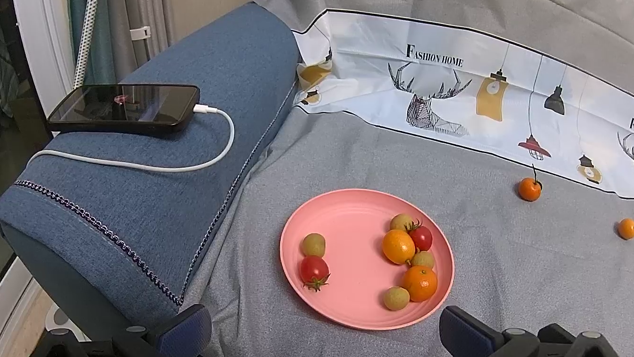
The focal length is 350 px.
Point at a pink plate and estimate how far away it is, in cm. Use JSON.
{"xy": [354, 220], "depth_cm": 43.8}
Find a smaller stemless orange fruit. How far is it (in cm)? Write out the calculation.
Pixel: (419, 279)
Edge pixels: (407, 291), (434, 273)
Apparent span = sqrt((434 - 407)**2 + (291 - 273)**2) = 32 px
Real span ~ 3.5 cm
Distance from the camera = focal length * real span / apparent span = 350 * 3.5 / 32 = 38.3 cm
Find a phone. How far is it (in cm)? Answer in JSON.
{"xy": [128, 108], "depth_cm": 29.1}
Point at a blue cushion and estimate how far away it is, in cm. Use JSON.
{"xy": [136, 232], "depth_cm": 24.9}
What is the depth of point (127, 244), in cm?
24.0
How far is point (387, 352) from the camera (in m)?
0.331
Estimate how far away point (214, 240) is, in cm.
37.6
